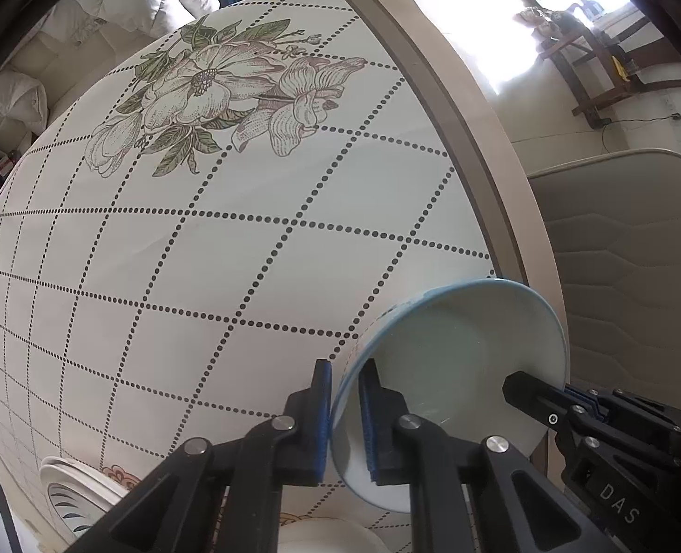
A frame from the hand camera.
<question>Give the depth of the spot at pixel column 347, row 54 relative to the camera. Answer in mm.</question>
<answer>145 mm</answer>
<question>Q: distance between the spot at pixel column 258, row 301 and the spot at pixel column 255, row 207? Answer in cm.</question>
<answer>5.2 cm</answer>
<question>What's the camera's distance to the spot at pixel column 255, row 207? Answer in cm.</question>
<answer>14.8 cm</answer>
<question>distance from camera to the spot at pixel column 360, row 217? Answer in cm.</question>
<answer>15.3 cm</answer>
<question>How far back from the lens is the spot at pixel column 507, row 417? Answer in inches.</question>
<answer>5.1 in</answer>
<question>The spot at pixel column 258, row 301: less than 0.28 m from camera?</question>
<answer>yes</answer>
